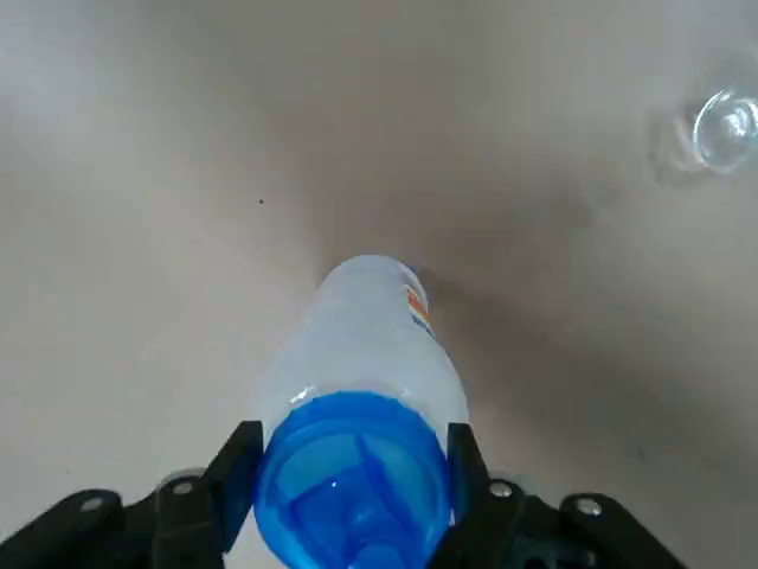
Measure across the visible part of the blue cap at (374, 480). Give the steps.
Actual size ≈ 5.2 cm
Edge pixels: (257, 480), (448, 480)
Size in pixels = 448 − 257 = 191 px
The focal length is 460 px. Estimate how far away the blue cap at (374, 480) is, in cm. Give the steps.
Depth = focal length × actual size / size in pixels = 460 × 5.2 / 191 = 12.5 cm
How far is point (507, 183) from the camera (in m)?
0.36
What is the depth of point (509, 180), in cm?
35.9
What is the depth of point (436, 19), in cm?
33.2
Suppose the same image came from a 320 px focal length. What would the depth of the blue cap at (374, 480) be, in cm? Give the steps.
Depth = focal length × actual size / size in pixels = 320 × 5.2 / 191 = 8.7 cm
